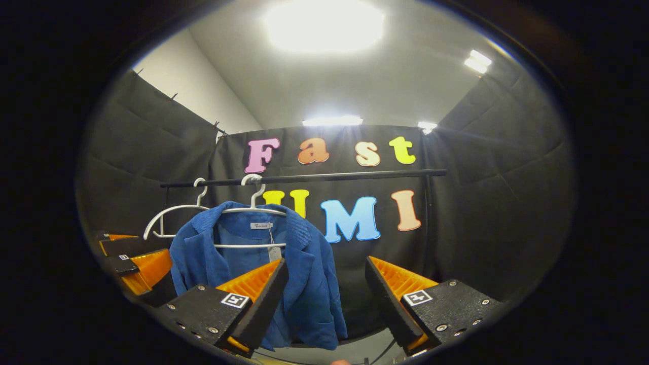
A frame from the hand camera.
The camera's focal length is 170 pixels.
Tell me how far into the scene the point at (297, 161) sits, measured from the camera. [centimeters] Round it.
114 cm.
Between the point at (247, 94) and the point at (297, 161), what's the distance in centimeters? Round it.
199 cm.
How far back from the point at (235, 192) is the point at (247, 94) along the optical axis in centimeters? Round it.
95 cm.
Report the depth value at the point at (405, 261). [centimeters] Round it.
83 cm.
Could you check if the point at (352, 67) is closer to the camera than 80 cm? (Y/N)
N.
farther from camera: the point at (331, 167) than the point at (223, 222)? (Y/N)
Y.
